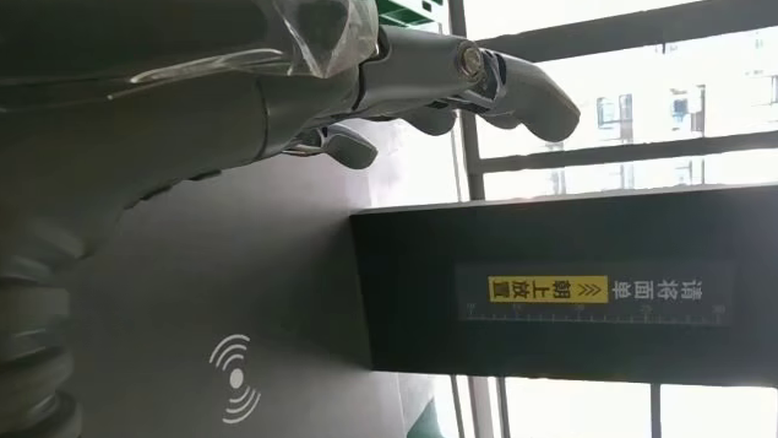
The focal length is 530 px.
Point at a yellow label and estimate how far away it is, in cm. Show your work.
Pixel: (511, 288)
Edge pixels: (489, 290), (607, 290)
Apparent size = 607 − 489 = 118 px
True size ≈ 8.7 cm
Depth = focal length × true size / apparent size = 530 × 8.7 / 118 = 39.1 cm
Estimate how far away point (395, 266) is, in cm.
43.9
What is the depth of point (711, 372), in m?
0.377
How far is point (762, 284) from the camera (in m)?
0.355
